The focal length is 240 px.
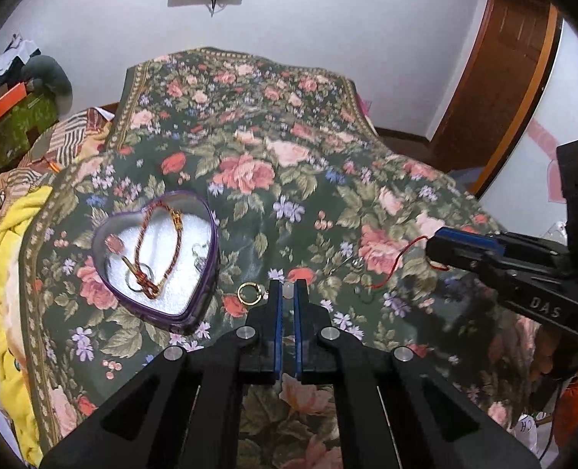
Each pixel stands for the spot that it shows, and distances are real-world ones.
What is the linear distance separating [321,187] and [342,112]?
0.560 m

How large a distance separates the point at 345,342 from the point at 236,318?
0.108 m

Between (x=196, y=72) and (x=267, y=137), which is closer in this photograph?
(x=267, y=137)

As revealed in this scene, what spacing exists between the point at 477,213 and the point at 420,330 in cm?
19.6

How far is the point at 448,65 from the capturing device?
128.5cm

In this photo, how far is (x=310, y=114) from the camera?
586 millimetres

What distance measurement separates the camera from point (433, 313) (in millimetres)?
178

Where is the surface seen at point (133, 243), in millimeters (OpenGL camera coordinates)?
(-117, -8, -149)

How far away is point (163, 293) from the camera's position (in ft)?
0.445

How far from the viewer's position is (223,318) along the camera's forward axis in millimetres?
160

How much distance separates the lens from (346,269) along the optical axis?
21.4 cm

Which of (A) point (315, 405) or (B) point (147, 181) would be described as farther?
(B) point (147, 181)

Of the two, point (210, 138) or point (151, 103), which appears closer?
point (210, 138)

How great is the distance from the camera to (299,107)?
57.1 centimetres

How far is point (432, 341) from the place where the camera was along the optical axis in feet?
0.535

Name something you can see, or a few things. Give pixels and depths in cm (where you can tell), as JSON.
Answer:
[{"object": "floral bedspread", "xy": [311, 165], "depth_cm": 26.3}, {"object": "heart-shaped tin", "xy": [157, 255], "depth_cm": 15.2}, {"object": "gold ring", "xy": [249, 292]}]

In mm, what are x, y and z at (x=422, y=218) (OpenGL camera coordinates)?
(151, 17, -237)

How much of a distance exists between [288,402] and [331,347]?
9.1 cm
